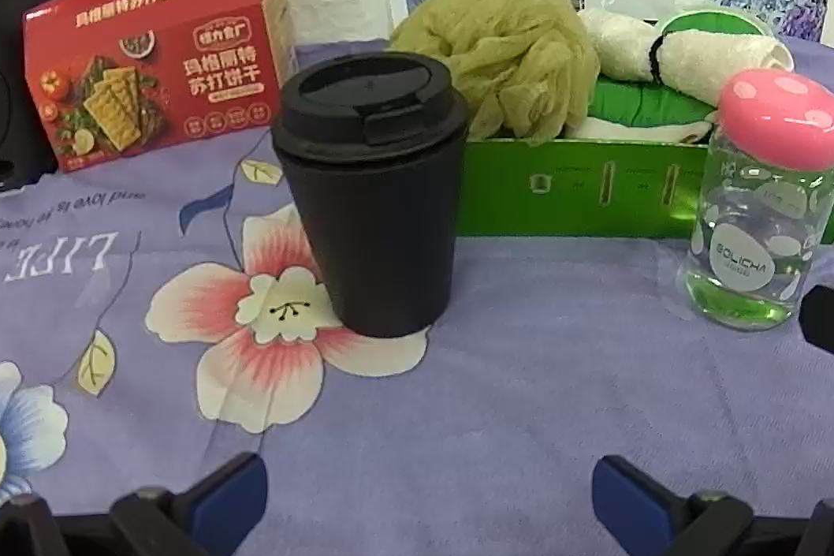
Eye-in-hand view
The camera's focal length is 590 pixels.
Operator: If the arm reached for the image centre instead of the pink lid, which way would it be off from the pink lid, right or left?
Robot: left
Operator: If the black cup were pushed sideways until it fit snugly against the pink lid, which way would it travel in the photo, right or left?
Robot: right
